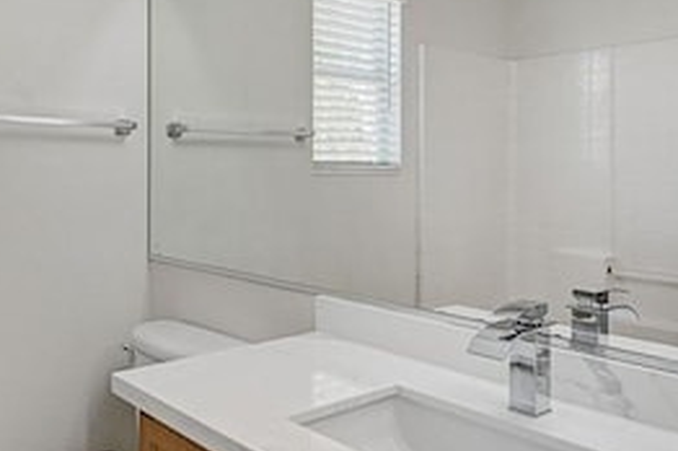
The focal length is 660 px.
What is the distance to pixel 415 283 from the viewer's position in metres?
1.51

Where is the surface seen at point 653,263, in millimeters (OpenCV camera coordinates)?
(481, 53, 1195)

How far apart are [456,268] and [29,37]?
4.58 ft

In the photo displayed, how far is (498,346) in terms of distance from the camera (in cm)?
125

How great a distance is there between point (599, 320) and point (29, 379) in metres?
1.56

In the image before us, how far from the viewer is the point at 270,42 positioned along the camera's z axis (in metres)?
1.87

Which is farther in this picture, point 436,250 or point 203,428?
point 436,250

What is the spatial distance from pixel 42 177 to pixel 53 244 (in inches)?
8.4

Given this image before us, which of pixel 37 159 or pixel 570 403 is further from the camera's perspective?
pixel 37 159

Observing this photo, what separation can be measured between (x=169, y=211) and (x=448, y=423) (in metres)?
1.25

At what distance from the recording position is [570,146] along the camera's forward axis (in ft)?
4.14

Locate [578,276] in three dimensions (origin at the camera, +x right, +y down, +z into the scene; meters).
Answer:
(0.40, 0.08, 1.29)

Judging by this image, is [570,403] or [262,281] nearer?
[570,403]

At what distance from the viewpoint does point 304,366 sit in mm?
1378

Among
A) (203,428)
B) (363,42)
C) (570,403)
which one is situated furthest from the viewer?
(363,42)

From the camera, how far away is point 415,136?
149cm

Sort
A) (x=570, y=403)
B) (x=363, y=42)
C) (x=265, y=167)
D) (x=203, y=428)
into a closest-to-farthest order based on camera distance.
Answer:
(x=203, y=428), (x=570, y=403), (x=363, y=42), (x=265, y=167)

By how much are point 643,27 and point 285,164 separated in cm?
95

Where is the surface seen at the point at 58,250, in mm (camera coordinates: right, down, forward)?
(-892, 78, 1971)

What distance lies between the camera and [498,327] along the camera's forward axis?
1215 millimetres

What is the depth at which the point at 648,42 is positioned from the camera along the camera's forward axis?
1168 mm

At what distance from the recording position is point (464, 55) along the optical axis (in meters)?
1.40

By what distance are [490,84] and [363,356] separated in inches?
24.2
